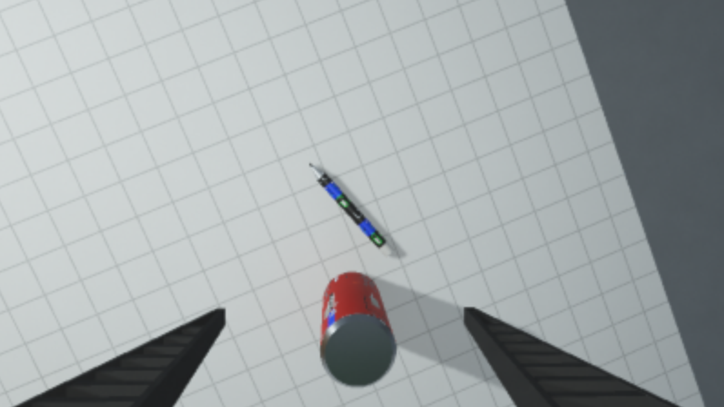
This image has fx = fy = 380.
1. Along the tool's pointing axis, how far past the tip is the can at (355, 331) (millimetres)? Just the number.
176
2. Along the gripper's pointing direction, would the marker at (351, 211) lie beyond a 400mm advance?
No
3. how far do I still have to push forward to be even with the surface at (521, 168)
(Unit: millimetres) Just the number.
304
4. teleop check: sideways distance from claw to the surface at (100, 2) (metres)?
left by 0.262
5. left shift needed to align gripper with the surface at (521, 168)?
No
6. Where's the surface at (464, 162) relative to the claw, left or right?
right
